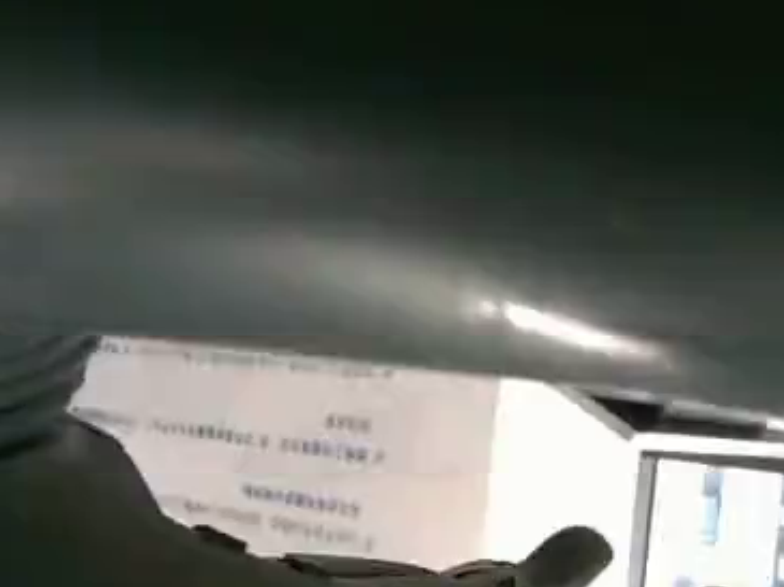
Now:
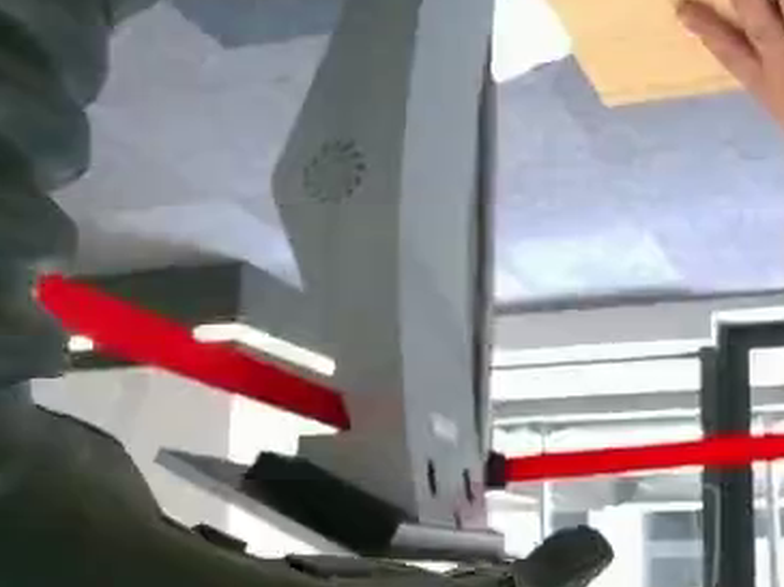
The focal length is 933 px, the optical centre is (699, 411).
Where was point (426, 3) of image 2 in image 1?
out of view
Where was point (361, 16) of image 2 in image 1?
out of view
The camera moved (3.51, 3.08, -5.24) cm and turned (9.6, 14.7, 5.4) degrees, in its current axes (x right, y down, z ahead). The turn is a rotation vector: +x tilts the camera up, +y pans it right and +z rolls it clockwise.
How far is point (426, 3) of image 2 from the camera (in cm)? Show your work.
Match in image 1: out of view, so can't triangulate
Estimated depth ≈ 126.1 cm
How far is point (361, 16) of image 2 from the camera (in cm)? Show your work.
Match in image 1: out of view, so can't triangulate
Estimated depth ≈ 126.6 cm
